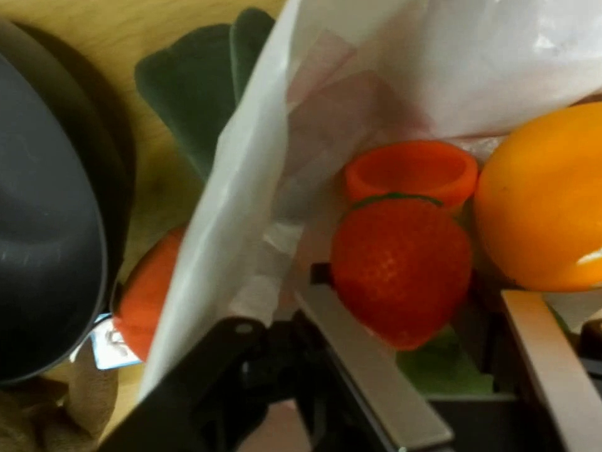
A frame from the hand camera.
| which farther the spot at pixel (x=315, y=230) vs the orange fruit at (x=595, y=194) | the spot at pixel (x=315, y=230) |
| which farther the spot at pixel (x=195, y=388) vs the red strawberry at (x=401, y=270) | the red strawberry at (x=401, y=270) |
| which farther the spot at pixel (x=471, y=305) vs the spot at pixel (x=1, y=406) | the spot at pixel (x=1, y=406) |
